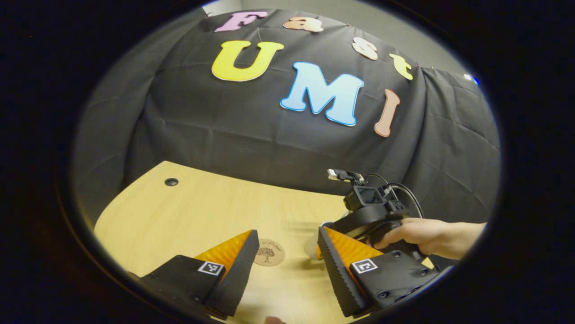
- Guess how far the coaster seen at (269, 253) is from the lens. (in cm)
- 32.6 centimeters.
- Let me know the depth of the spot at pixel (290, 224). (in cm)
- 48.7 centimeters.
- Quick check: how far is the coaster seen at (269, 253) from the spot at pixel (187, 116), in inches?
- 32.4 inches.
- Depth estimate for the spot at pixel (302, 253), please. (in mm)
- 361 millimeters.
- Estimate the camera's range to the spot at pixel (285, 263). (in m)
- 0.307 meters.
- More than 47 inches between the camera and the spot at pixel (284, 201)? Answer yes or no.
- No.
